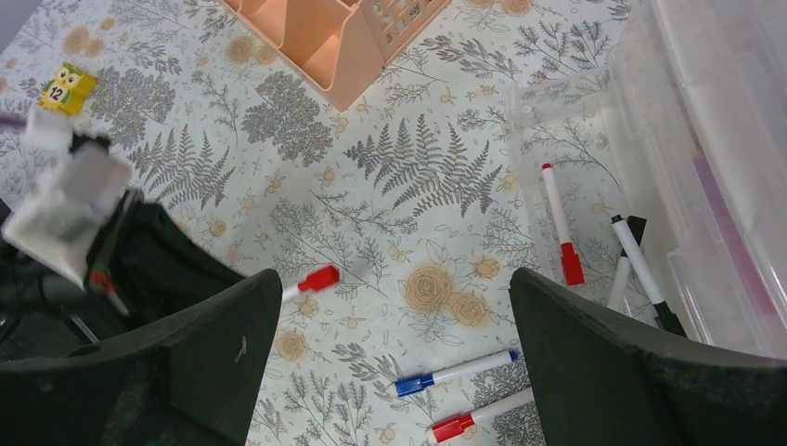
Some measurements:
(1) Reading across the image the way English is read, which one comes later, the red-capped marker at (572, 267) or the blue marker at (408, 386)?
[A] the blue marker
[B] the red-capped marker
Solution: B
(2) A tray lid slides in from the camera's right side. Which is hidden first: the red-capped marker at (572, 267) or the blue marker at (408, 386)?
[A] the red-capped marker
[B] the blue marker
Solution: A
(3) After turning the picture upside down, would the red-capped marker at (572, 267) end up nearer the top edge than the red marker at (449, 427)?
[A] yes
[B] no
Solution: B
